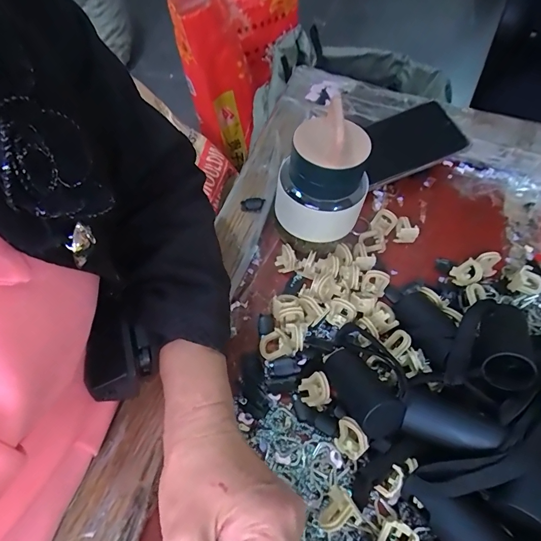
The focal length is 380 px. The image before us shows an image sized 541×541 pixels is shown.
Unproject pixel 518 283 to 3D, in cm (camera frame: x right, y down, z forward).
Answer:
(21.7, 1.2, 33.6)

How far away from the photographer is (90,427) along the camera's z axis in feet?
0.783

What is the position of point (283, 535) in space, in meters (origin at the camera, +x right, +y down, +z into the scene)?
(0.006, 0.118, 0.171)

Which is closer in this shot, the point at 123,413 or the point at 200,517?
the point at 200,517

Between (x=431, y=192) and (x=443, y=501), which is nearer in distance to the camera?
(x=443, y=501)

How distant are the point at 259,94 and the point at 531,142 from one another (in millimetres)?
526

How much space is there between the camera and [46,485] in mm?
218

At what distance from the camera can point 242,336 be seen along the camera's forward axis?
1.053 feet

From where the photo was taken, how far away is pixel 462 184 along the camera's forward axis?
1.424 ft

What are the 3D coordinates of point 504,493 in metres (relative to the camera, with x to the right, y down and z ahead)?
(0.134, 0.127, 0.219)

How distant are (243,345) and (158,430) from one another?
0.090 metres

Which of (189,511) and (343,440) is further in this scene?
(343,440)

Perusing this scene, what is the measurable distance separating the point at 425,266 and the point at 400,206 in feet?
0.264

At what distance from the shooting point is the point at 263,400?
287 mm

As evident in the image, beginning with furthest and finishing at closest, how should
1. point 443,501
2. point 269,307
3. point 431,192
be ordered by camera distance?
point 431,192 → point 269,307 → point 443,501

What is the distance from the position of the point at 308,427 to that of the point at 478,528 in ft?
0.376

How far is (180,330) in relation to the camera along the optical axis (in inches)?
9.11

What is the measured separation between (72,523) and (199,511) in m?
0.112

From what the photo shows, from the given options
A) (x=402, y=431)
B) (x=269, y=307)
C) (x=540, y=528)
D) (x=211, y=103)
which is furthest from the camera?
(x=211, y=103)

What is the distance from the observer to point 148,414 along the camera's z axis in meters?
0.272

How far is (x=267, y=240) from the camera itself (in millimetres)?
375

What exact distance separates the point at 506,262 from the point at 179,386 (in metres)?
0.332

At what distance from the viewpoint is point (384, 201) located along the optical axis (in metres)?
0.416
